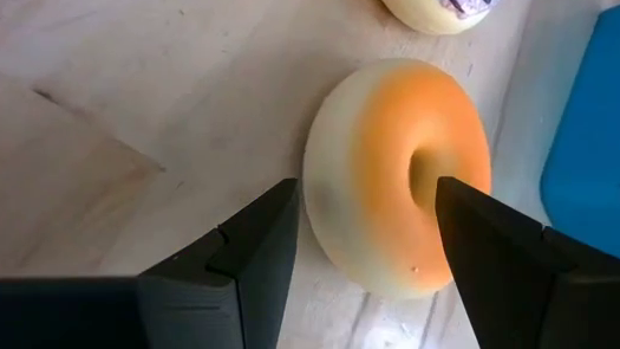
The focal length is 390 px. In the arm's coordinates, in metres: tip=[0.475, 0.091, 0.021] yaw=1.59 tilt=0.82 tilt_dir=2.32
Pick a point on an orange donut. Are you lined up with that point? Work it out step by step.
Orange donut: pixel (396, 136)
Spot straight below the gripper: (374, 198)
Offset right in the image ≈ 0.009 m
Offset up in the image ≈ 0.019 m
Image right, in the arm's axes = (cos(yaw), sin(yaw)) = (cos(1.59), sin(1.59)) = (-0.019, 1.000)
Image up, in the arm's axes = (-sin(yaw), cos(yaw)) = (-1.000, -0.019)
Move = offset right × image right + offset up × image up = 0.009 × (-0.019, 1.000) + 0.019 × (-1.000, -0.019) = (-0.019, 0.009) m
New position = tip + move = (0.475, 0.091) + (-0.019, 0.009) = (0.456, 0.100) m
Length of the move = √((-0.019)² + 0.009²) = 0.021 m
Lined up (within 0.02 m)? 0.021 ≥ 0.02, so no
